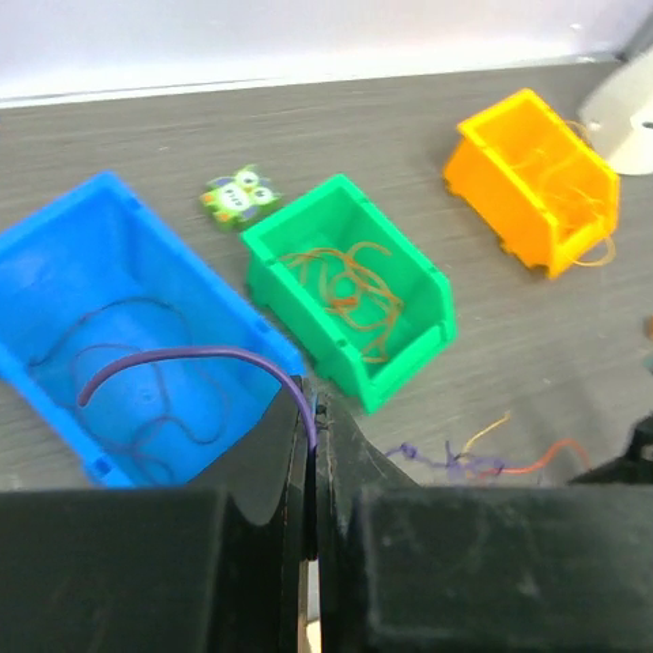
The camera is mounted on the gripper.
Question: If the camera rolled a full turn around its lens axis, which side of the image would the orange bin at (504, 173) be on, right or left?
Answer: right

Question: To push the blue bin at (86, 289) aside, should the gripper travel along the left or right part of the frame?
Answer: left

